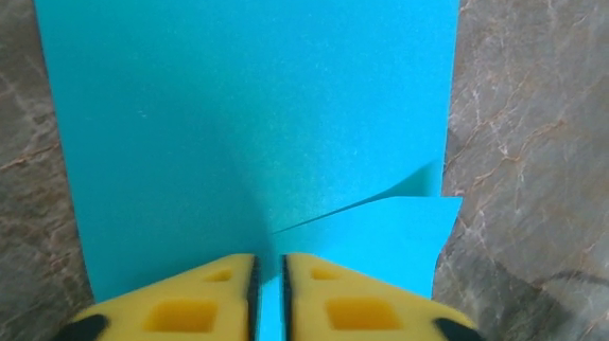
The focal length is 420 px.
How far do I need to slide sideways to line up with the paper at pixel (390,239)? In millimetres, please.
Around 34 millimetres right.
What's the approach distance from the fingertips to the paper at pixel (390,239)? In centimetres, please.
2.2 centimetres or so.
